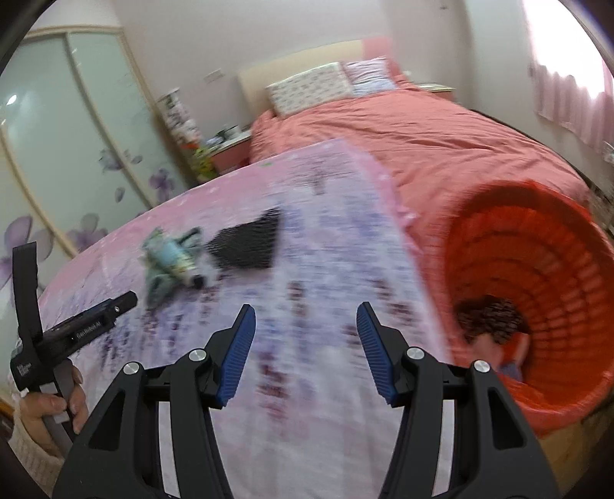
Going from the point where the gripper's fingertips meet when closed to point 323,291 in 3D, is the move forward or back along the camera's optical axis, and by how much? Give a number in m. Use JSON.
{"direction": "forward", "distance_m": 0.046}

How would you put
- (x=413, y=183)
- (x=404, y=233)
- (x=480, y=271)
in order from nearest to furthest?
(x=404, y=233)
(x=480, y=271)
(x=413, y=183)

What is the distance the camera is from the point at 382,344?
0.082m

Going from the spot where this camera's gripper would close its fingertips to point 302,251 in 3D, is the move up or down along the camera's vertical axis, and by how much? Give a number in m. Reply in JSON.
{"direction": "up", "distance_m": 0.035}

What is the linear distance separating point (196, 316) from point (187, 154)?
84.29 inches

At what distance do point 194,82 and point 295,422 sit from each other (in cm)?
229.2

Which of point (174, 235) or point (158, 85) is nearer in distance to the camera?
point (174, 235)

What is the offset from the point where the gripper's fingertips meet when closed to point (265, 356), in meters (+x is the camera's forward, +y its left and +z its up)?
(0.020, 0.030, -0.037)

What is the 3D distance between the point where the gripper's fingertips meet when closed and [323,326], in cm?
3.1

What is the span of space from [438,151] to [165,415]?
38.89 inches

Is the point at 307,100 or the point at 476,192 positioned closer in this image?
the point at 476,192

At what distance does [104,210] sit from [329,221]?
1399 millimetres

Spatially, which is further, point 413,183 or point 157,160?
point 157,160

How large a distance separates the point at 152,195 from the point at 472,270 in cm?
183.4

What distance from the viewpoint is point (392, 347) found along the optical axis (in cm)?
8.0

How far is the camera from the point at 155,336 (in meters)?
0.188

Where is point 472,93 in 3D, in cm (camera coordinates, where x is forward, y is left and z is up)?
(174.5, -188.2, 177.3)

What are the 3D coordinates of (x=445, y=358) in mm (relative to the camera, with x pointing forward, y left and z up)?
(112, -82, -64)

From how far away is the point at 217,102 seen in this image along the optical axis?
1.673 metres

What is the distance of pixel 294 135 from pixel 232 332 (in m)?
1.351

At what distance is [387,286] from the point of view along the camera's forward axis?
161 mm

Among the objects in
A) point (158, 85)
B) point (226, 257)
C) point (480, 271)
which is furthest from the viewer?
point (158, 85)

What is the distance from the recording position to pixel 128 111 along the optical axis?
118.4cm

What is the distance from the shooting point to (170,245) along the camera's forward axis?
227 mm

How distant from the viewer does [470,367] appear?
6.3 cm

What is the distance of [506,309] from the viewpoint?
0.918 feet

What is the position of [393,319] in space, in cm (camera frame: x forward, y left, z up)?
(14.2, -5.6, -4.5)
